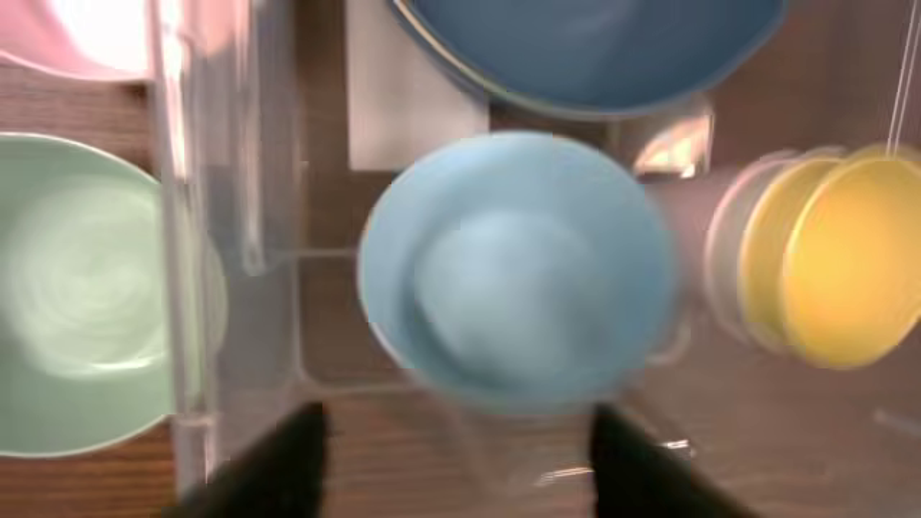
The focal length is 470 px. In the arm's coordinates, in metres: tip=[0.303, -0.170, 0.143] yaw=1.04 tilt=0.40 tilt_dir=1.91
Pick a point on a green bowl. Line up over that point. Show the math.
Green bowl: at (84, 333)
Where the gripper would land: (380, 281)
Gap right in the image ≈ -0.134 m
Gap up in the image ≈ -0.018 m
Image right, in the arm's axes = (cos(yaw), sin(yaw)) = (cos(1.04), sin(1.04)) = (0.506, 0.862)
Image up, in the arm's axes = (-sin(yaw), cos(yaw)) = (-0.862, 0.506)
Move = gap right * image right + gap up * image up = -0.134 * (0.506, 0.862) + (-0.018) * (-0.862, 0.506) = (-0.052, -0.125) m
New position = tip + move = (0.303, -0.170) + (-0.052, -0.125) = (0.251, -0.295) m
Distance to move = sqrt((-0.052)^2 + (-0.125)^2) = 0.135 m
Lined up already (within 0.02 m)? 0.135 >= 0.02, so no
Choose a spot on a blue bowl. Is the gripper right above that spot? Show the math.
Blue bowl: at (577, 58)
Where the gripper would land: (380, 281)
Gap right in the image ≈ 0.089 m
Gap up in the image ≈ 0.109 m
Image right, in the arm's axes = (cos(yaw), sin(yaw)) = (cos(1.04), sin(1.04)) = (0.506, 0.862)
Image up, in the arm's axes = (-sin(yaw), cos(yaw)) = (-0.862, 0.506)
Move = gap right * image right + gap up * image up = 0.089 * (0.506, 0.862) + 0.109 * (-0.862, 0.506) = (-0.049, 0.132) m
New position = tip + move = (0.303, -0.170) + (-0.049, 0.132) = (0.254, -0.038) m
Distance to move = sqrt((-0.049)^2 + 0.132^2) = 0.141 m
Lined up (within 0.02 m)? 0.141 >= 0.02, so no
